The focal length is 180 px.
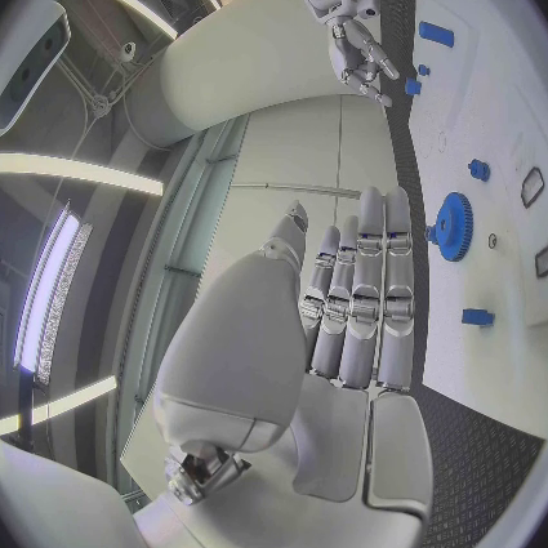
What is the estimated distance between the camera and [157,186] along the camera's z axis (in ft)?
4.199

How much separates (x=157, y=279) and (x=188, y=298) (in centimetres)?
42.4

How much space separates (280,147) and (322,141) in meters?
0.314

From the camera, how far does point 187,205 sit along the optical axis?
1.795 meters

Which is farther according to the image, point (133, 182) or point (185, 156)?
point (185, 156)

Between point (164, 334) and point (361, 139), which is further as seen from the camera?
point (164, 334)

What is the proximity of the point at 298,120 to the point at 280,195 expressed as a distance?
22.33 inches

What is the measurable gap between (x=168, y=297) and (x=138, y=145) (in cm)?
134.3

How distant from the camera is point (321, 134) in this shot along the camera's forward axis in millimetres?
1078

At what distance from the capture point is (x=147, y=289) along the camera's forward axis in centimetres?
154.9

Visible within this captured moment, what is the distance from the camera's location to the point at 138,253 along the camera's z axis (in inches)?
52.52

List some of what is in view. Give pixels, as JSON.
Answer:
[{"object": "gear", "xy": [451, 226]}]

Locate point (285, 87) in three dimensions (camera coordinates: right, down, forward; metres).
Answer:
(0.079, -1.075, 0.976)

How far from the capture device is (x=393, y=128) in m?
0.336

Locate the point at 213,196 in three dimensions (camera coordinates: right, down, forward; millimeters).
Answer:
(-652, -662, 1737)

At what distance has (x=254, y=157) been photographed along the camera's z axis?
1220 millimetres

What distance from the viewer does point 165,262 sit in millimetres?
1707
